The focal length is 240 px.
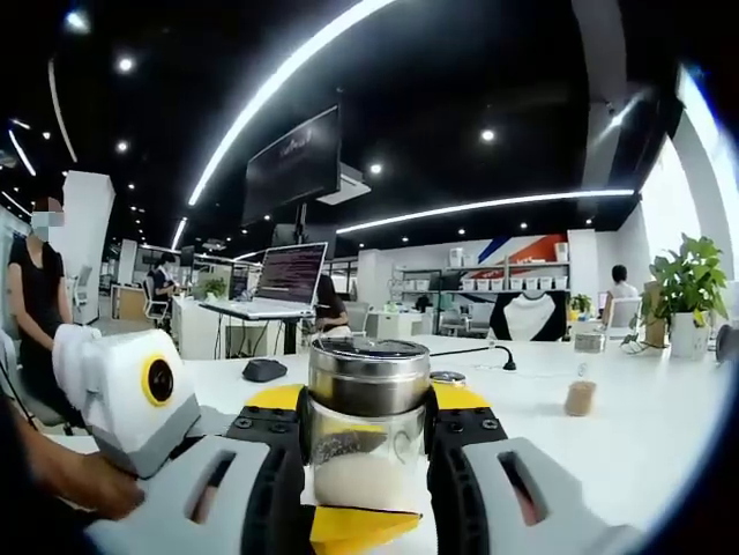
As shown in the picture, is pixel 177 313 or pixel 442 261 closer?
pixel 177 313

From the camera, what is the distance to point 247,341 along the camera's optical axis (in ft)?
6.680

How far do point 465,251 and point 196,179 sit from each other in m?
5.884

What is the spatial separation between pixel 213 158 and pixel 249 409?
3386 mm

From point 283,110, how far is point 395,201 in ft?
9.059

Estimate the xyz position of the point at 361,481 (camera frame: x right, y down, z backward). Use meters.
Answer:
(-0.002, 0.085, -0.075)

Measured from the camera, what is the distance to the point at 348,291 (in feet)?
20.064

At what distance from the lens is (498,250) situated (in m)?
4.849

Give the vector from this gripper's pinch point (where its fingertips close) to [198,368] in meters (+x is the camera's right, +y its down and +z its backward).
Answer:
(-0.354, 0.130, -0.255)

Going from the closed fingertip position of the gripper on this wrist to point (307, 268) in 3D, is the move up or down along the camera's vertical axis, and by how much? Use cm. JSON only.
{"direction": "up", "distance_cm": 8.3}

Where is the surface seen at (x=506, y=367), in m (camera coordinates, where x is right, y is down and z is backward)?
(0.349, 0.226, -0.509)

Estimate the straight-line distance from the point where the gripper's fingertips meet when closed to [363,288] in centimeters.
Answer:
596.2

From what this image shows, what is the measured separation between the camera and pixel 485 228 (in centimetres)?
509.9

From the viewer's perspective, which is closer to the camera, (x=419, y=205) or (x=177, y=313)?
(x=177, y=313)

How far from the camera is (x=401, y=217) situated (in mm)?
4475

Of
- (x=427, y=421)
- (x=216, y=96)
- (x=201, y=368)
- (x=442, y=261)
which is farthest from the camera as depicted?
(x=442, y=261)

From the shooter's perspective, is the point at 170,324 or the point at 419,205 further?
the point at 419,205

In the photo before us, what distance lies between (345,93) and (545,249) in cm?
461.8

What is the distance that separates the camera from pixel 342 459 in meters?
0.079

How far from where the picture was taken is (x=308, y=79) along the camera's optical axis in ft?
5.893

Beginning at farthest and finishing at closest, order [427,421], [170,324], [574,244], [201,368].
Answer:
[574,244]
[170,324]
[201,368]
[427,421]

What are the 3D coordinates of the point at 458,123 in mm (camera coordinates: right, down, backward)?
(1080, -1803, -2301)

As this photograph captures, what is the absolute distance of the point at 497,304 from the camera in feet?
4.117

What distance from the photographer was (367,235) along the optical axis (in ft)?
19.642

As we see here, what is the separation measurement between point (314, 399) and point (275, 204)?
897 millimetres

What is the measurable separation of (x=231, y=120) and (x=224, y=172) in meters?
1.360

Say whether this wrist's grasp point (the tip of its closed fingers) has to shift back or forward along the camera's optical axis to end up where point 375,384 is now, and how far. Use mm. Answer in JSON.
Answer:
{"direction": "back", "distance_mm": 46}
